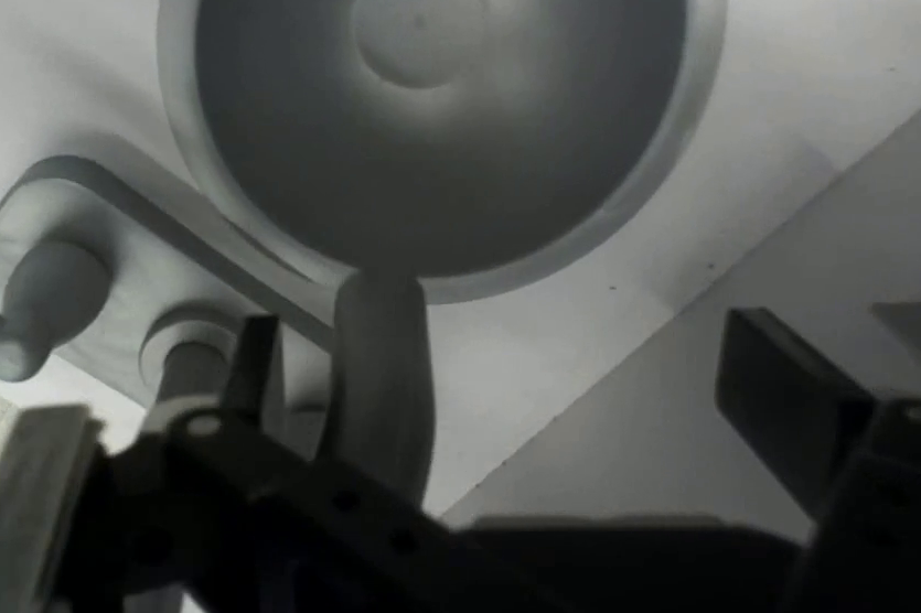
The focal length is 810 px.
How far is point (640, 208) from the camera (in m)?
0.260
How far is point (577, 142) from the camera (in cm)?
26.3
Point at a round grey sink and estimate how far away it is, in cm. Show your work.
Position in the image: (274, 138)
Edges: (159, 82), (711, 82)
Apparent size = 711 − 159 = 552 px
True size ≈ 16.9 cm
Distance = focal length × true size ÷ apparent size = 810 × 16.9 ÷ 552 = 24.8 cm
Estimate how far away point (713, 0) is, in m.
0.239
